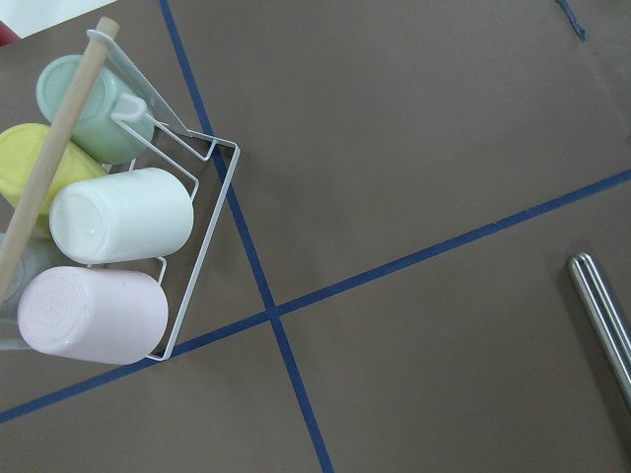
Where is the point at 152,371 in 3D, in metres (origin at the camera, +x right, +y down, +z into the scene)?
(-0.160, 0.129, 0.447)

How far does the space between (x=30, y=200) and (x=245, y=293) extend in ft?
0.688

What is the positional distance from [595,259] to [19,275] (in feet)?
1.593

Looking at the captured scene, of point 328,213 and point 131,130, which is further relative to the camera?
point 328,213

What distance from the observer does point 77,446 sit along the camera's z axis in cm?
43.9

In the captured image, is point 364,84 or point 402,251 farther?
point 364,84

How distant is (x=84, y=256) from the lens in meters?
0.317

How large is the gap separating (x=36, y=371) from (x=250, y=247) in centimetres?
24.5

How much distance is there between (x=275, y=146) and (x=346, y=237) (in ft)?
0.404

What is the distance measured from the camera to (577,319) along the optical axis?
427 millimetres

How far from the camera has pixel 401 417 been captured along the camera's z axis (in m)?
0.423

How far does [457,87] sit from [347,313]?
262mm

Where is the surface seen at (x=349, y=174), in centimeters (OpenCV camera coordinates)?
(3.4, -6.6, 47.0)

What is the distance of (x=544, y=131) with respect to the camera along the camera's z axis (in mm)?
463

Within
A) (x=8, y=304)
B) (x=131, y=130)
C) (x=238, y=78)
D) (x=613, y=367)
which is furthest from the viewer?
(x=238, y=78)

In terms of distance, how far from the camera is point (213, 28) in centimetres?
51.3

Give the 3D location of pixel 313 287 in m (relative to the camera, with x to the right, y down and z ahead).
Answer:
(-0.003, 0.047, 0.451)

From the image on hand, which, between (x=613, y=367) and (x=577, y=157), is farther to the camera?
(x=577, y=157)

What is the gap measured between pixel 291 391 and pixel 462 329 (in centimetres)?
17.2

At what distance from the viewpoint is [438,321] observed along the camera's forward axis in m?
0.436

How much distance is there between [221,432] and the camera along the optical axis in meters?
0.432

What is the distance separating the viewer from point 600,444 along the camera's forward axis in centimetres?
40.6

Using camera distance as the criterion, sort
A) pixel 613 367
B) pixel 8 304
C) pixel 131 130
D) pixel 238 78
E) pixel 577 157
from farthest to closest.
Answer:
1. pixel 238 78
2. pixel 577 157
3. pixel 613 367
4. pixel 131 130
5. pixel 8 304
